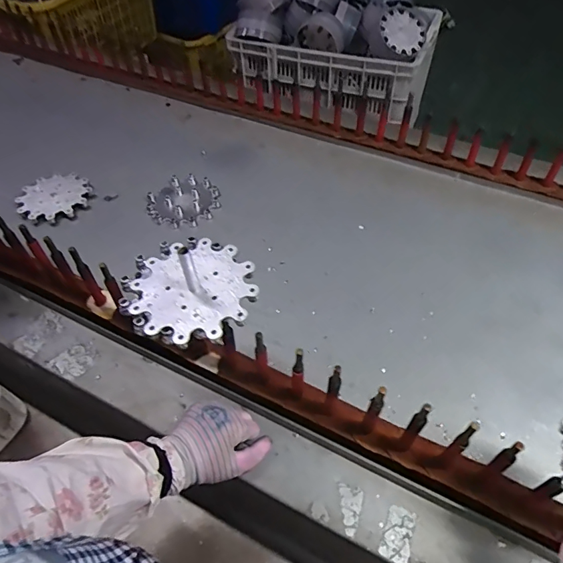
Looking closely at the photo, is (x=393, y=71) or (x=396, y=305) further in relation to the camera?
(x=393, y=71)

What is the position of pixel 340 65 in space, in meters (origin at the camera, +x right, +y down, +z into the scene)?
(0.204, -0.756, 1.565)

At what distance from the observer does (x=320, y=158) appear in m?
1.05

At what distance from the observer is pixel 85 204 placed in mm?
988

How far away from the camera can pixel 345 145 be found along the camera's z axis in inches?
41.83

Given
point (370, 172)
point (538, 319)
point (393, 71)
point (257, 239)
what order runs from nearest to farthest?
point (538, 319), point (257, 239), point (370, 172), point (393, 71)

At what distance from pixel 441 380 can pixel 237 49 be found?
59.67 inches

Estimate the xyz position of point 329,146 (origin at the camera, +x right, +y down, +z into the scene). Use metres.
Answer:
(0.116, -0.323, 1.067)

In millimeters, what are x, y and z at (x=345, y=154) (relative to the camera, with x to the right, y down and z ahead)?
(149, -297, 1048)

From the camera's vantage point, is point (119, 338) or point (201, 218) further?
point (201, 218)

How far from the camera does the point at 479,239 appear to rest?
852 millimetres

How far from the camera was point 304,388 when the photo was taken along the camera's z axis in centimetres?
62.8

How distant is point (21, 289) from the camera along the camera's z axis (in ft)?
2.74

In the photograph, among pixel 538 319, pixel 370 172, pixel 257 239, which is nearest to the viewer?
pixel 538 319

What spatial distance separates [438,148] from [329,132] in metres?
0.25

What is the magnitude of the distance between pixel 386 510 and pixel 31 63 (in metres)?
1.86

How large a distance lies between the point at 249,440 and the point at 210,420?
5.8cm

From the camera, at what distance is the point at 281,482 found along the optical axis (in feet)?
1.91

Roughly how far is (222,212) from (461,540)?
2.317ft

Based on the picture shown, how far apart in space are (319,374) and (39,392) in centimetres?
56.4

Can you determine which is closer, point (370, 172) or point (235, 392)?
point (235, 392)

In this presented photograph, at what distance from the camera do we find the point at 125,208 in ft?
3.19

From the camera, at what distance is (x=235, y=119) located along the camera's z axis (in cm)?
125.5
